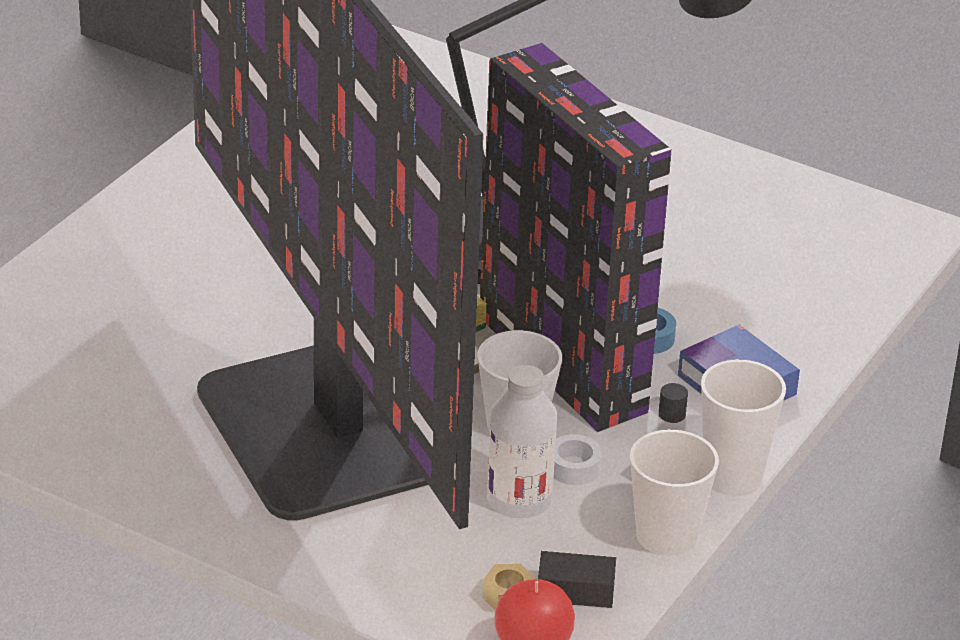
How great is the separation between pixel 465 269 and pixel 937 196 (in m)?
2.533

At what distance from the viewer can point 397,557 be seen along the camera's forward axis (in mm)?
2329

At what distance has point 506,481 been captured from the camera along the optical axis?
2354 millimetres

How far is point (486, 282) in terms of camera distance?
101.24 inches

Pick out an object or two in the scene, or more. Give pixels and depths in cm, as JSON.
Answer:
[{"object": "cap", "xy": [673, 403], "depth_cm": 247.4}, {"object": "box", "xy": [580, 576], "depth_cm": 227.6}]

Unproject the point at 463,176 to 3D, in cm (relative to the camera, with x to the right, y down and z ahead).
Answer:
(-1.2, -10.5, 198.0)

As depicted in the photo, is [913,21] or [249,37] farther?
[913,21]

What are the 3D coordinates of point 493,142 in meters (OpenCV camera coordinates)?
(0.012, -0.162, 2.475)

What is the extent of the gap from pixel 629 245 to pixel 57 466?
1.783 feet

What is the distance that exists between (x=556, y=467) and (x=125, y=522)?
382mm

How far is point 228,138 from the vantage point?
2.496m

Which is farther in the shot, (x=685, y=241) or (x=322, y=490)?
(x=685, y=241)

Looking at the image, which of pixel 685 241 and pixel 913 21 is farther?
pixel 913 21

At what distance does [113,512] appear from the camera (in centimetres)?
236.4

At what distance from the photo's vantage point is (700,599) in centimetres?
363.7

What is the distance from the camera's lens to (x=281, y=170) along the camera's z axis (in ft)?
7.786

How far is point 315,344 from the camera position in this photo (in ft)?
7.984

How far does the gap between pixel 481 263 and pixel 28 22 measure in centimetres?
240.0
